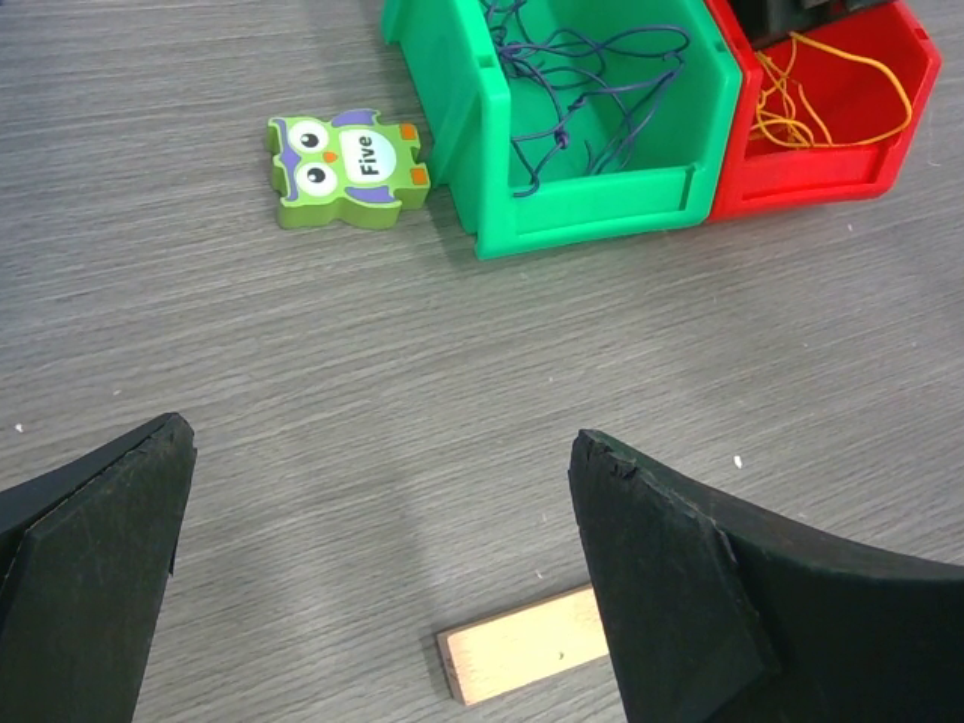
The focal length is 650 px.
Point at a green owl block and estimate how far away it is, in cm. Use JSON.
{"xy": [351, 173], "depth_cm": 29.0}
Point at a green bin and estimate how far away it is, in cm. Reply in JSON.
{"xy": [652, 196], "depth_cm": 29.4}
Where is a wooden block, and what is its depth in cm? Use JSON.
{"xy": [527, 643], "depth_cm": 23.8}
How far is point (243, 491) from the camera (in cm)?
25.0
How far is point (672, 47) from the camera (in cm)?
29.6
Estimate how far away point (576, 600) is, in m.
0.247
